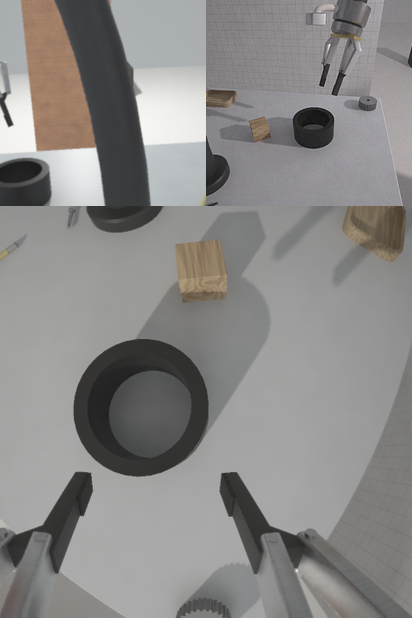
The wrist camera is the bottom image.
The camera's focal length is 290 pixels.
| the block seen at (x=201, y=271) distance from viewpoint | 221 millimeters. |
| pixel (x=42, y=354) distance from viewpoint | 257 millimeters. |
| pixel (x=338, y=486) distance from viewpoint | 238 millimeters. |
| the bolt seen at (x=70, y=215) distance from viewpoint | 272 millimeters. |
